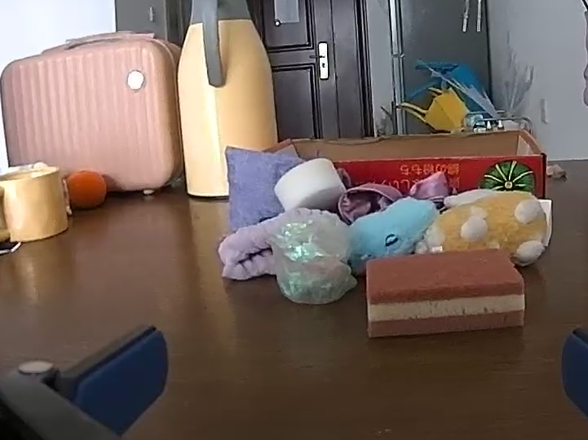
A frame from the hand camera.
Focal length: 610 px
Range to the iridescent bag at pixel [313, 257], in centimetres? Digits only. 42.7
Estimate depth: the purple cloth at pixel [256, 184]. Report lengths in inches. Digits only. 23.7
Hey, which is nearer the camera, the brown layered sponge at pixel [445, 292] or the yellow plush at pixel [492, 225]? brown layered sponge
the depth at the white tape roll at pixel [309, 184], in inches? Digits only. 21.2
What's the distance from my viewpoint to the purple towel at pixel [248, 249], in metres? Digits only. 0.495
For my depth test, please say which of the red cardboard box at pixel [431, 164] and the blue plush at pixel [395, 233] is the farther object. red cardboard box
